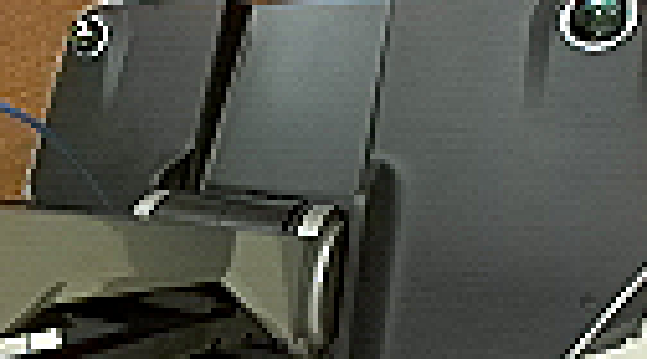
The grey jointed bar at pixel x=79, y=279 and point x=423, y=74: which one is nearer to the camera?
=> The grey jointed bar at pixel x=79, y=279 is closest.
